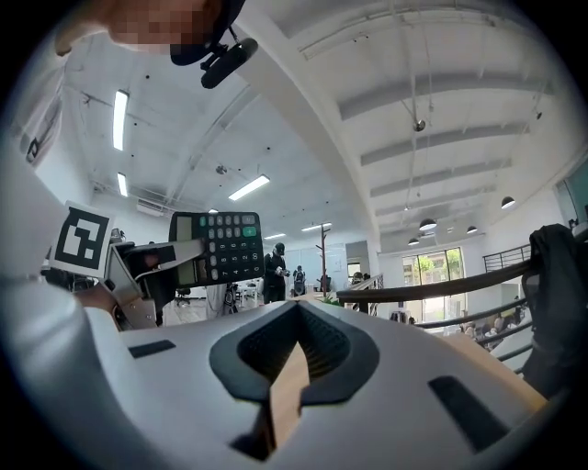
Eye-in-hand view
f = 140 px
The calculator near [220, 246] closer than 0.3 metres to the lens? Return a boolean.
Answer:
true
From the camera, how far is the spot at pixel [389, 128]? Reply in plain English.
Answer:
The spot at pixel [389, 128] sits 2.21 metres from the camera.
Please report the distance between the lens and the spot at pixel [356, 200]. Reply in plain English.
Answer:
In camera coordinates, the spot at pixel [356, 200] has a depth of 1.99 metres.
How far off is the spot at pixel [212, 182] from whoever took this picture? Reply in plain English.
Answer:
The distance between the camera and the spot at pixel [212, 182] comes out to 3.76 metres.
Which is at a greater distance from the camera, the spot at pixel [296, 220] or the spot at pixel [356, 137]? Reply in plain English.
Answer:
Of the spot at pixel [296, 220] and the spot at pixel [356, 137], the camera is farther from the spot at pixel [296, 220].
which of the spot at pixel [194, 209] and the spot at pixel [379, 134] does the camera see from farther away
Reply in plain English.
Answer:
Of the spot at pixel [194, 209] and the spot at pixel [379, 134], the more remote from the camera is the spot at pixel [194, 209].
